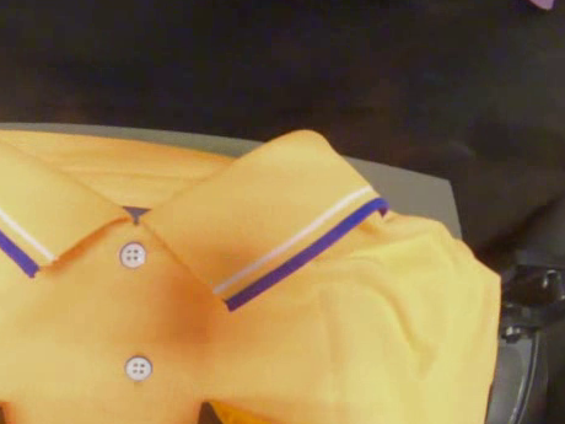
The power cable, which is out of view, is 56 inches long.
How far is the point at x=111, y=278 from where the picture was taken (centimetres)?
Maybe 13.5cm.
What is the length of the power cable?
56 inches
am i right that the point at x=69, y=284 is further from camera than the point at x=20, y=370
yes
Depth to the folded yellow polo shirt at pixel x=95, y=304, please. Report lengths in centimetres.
12.8cm from the camera.
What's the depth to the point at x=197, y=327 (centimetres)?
About 13.7cm.
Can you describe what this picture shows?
A yellow polo shirt with white and purple-blue stripes on its collar lies on a flat grey board against a dark background.
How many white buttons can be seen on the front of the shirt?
Two white buttons can be seen.
